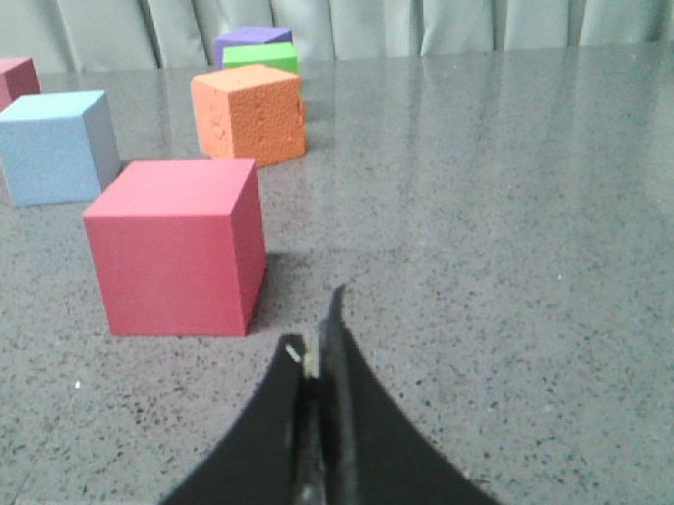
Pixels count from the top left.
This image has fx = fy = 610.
Suppose you drive the end effector forward by 0.25 m. Would you still come up short of the block at 175,226? -> No
Q: lateral offset of the block at 175,226 from the end effector's fingertips. -> Left by 0.06 m
